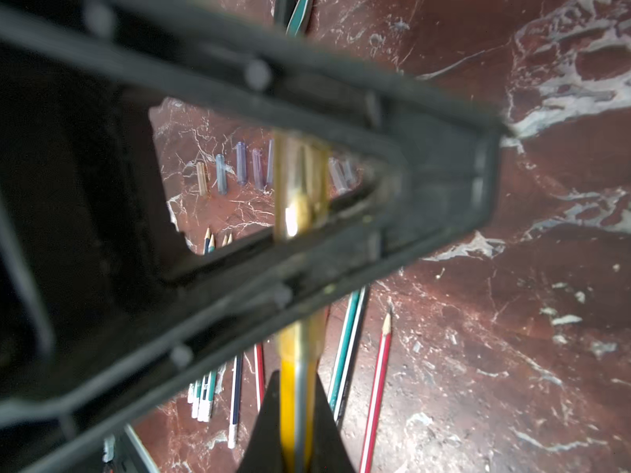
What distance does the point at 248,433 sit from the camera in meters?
0.249

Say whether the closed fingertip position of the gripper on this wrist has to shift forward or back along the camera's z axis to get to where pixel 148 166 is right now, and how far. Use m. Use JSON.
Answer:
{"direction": "back", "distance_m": 0.039}

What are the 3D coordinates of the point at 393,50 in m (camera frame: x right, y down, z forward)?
(0.067, -0.151, 0.236)

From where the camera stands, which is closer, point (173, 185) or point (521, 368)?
point (521, 368)

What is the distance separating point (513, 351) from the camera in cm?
17.2

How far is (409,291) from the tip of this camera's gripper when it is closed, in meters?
0.132

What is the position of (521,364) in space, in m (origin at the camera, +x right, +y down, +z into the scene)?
(0.121, 0.071, 0.170)

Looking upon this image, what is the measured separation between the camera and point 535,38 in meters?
0.190

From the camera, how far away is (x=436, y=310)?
0.194m

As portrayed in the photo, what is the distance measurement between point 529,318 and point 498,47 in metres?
0.174

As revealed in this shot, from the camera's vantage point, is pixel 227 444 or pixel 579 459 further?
pixel 227 444

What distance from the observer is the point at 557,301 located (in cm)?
16.7

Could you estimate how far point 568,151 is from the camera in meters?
0.174

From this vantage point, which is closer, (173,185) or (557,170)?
(557,170)

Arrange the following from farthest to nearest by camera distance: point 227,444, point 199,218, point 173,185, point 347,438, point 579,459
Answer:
1. point 173,185
2. point 199,218
3. point 227,444
4. point 347,438
5. point 579,459

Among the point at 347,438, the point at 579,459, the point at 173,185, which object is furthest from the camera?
the point at 173,185

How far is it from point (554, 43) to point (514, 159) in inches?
2.90

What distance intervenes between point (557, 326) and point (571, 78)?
14.2 cm

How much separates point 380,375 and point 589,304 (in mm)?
127

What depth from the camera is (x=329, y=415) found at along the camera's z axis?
7.4 centimetres

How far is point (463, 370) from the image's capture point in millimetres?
182

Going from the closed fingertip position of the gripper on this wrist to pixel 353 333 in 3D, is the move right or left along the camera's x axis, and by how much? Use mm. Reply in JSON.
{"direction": "right", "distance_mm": 36}

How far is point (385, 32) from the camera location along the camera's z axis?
0.242 m

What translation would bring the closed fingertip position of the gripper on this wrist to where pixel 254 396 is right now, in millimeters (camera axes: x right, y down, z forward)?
(-51, 93, 156)

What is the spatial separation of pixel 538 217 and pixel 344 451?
181 millimetres

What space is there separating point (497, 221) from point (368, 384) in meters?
0.141

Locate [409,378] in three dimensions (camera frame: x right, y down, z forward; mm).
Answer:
(66, 93, 195)
